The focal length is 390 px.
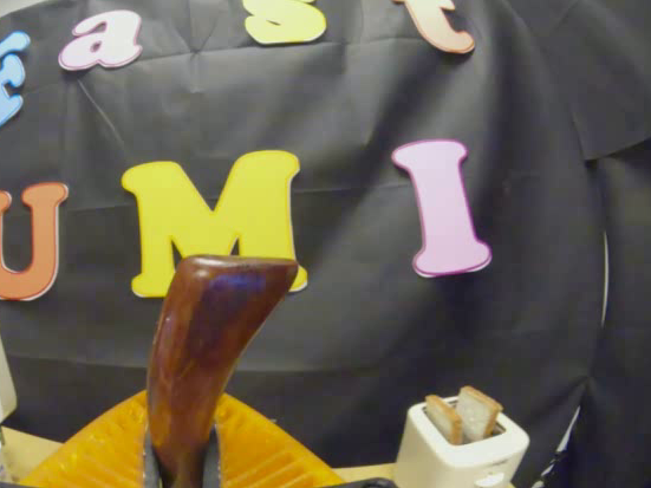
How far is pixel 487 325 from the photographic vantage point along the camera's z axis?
760mm

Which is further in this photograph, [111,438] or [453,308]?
[453,308]

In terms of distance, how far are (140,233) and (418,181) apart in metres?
0.585

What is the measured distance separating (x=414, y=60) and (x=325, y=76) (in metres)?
0.237

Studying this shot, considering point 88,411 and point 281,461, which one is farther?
point 88,411

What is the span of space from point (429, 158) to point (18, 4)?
1.863 m

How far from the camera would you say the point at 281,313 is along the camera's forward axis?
0.715 metres

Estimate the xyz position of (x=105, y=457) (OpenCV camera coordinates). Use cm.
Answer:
(-5.4, 7.0, 7.8)

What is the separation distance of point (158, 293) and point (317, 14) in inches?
33.03

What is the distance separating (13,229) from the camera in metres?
0.648

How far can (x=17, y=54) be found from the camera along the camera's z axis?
687 millimetres

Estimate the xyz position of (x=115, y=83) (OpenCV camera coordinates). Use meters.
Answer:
(-0.458, -0.441, 0.721)

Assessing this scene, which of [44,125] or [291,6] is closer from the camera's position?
[44,125]

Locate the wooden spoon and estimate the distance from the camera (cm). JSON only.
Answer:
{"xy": [201, 342], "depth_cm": 8.1}

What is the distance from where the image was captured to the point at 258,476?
8.4cm

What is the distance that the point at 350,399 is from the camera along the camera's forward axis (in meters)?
0.715

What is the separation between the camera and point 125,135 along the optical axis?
711mm

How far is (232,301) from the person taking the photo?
0.082m
